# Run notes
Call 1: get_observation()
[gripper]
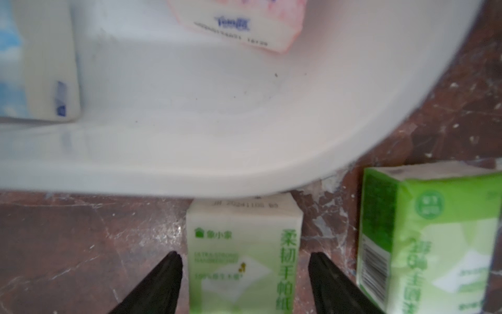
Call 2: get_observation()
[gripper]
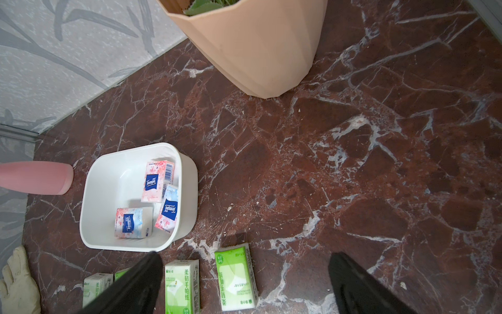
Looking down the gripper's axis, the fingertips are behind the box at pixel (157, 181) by 0.220 meters.
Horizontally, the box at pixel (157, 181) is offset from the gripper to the left.
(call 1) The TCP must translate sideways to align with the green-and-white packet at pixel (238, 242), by 0.003 meters left.
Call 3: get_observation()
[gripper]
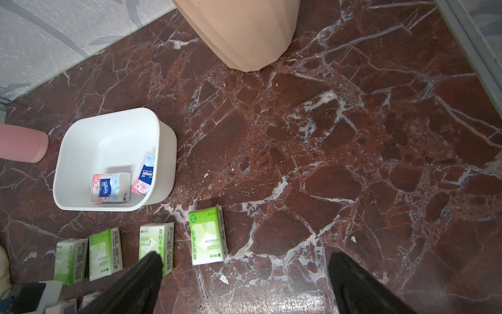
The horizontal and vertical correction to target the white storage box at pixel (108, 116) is 0.258 meters left and 0.005 meters up.
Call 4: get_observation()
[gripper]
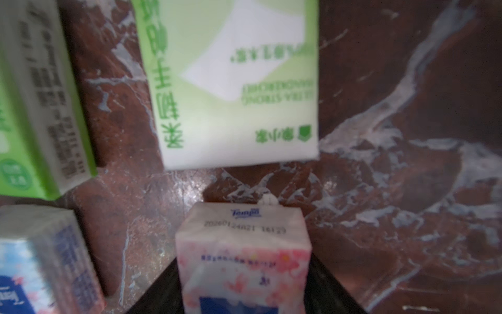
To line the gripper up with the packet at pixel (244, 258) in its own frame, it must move 0.027 meters up.
